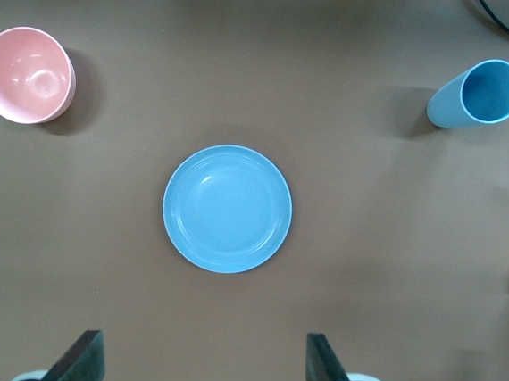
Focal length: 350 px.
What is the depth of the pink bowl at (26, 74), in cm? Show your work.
Actual size ≈ 13.9 cm
Opposite edges: (27, 27), (27, 123)
Apparent size = 123 − 27 = 96 px
Distance = focal length × actual size ÷ apparent size = 350 × 13.9 ÷ 96 = 50.7 cm
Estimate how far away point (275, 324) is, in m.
0.574
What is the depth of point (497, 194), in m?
0.545
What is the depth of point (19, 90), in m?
0.538
